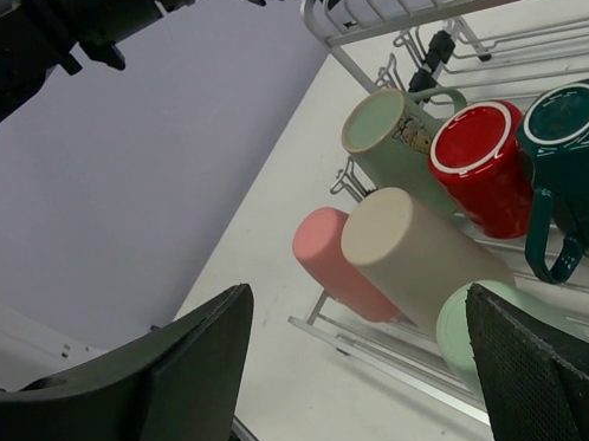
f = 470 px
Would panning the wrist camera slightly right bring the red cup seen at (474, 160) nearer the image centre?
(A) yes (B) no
A
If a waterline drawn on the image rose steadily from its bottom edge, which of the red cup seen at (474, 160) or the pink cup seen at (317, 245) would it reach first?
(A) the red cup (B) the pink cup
B
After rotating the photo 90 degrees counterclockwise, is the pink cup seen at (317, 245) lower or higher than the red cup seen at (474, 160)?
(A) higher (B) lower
B
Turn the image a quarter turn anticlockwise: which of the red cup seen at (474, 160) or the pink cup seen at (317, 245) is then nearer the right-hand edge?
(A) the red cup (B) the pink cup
B
